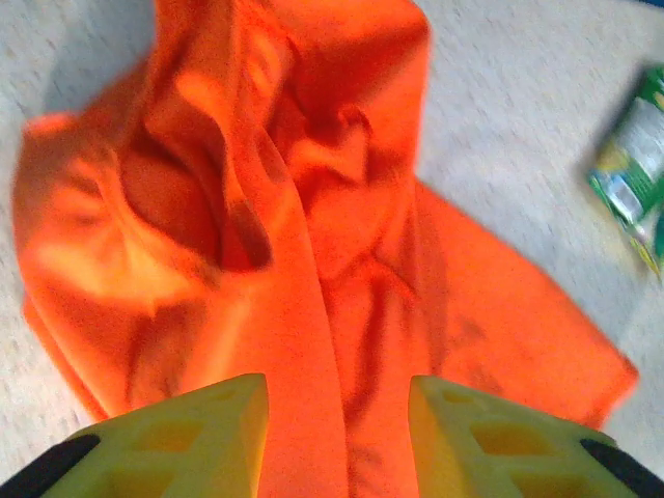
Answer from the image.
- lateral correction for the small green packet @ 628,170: right
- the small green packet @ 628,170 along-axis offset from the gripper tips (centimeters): 27.4
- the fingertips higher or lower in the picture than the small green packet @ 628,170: lower
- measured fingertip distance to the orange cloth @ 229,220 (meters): 0.124
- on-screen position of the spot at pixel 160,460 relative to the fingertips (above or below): below
